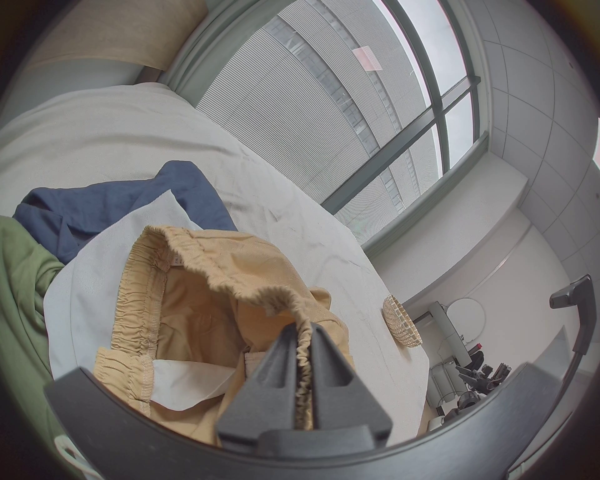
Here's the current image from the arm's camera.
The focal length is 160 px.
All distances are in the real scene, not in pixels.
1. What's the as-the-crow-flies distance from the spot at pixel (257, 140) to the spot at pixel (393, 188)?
Best guess: 1.435 m.
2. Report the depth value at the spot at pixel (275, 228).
Somewhere near 0.434 m.
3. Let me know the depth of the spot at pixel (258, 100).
Around 0.801 m.
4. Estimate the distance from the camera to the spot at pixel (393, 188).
Looks like 1.569 m.
